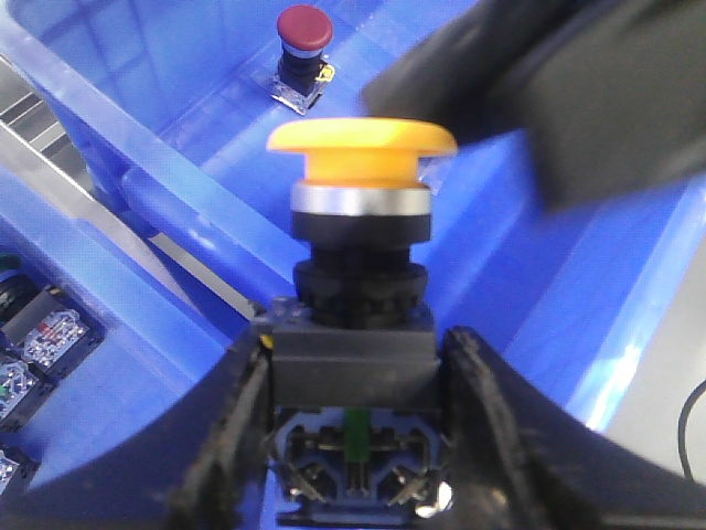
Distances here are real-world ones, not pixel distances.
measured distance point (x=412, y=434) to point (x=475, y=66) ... 8.3 centimeters.
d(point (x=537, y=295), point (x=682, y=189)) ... 15.1 centimeters.
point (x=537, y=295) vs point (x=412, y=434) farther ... Point (x=537, y=295).
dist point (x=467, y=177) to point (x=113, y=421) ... 30.2 centimeters.
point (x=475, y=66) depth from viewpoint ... 12.8 centimeters.
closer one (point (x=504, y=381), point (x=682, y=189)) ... Point (x=504, y=381).
